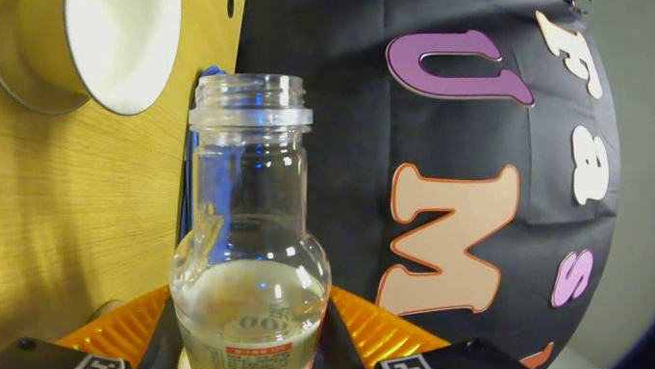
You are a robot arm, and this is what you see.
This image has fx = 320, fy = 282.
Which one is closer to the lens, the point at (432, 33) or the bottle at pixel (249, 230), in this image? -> That's the bottle at pixel (249, 230).
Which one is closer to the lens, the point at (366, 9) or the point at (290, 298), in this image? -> That's the point at (290, 298).
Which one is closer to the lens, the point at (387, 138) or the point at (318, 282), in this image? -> That's the point at (318, 282).
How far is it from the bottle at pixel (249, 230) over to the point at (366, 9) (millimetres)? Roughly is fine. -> It's about 736 millimetres.
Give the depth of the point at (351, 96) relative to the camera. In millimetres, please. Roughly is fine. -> Estimated at 610 millimetres.
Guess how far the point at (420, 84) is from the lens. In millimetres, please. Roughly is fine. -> That's 625 millimetres.
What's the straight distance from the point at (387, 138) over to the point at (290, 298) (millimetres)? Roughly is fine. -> Around 550 millimetres.
